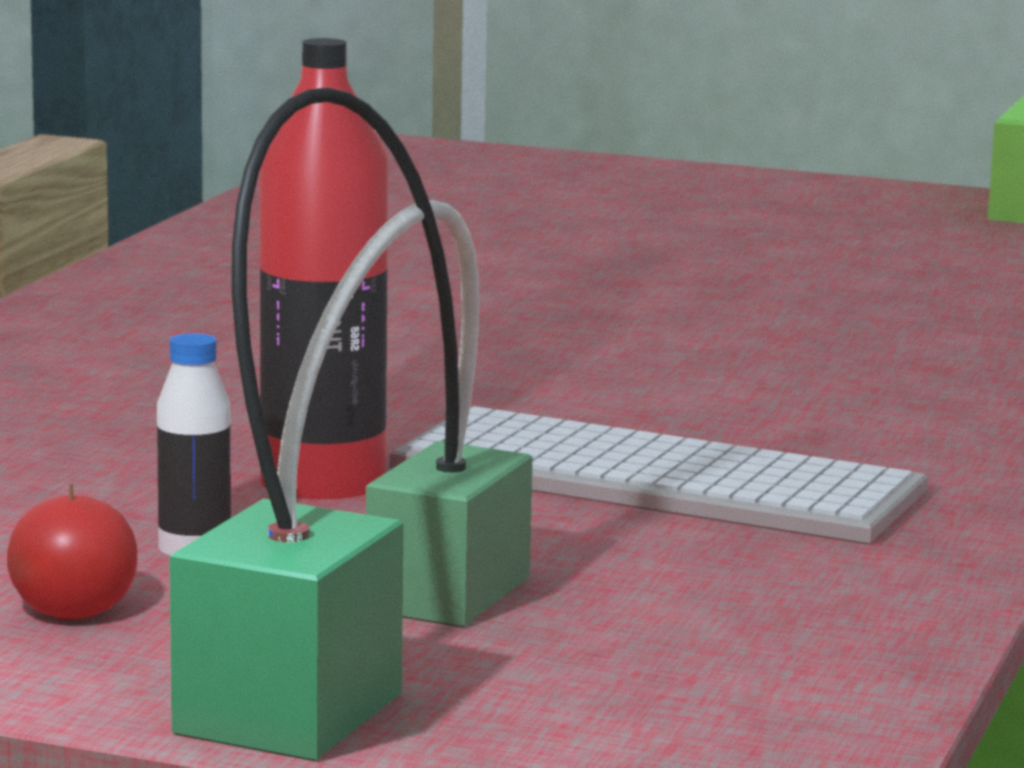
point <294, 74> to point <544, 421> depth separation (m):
3.47
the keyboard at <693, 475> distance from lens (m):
2.15
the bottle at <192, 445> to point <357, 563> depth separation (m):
0.28
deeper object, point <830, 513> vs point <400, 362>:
point <400, 362>
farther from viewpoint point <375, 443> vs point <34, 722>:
point <375, 443>
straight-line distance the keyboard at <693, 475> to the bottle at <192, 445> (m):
0.37
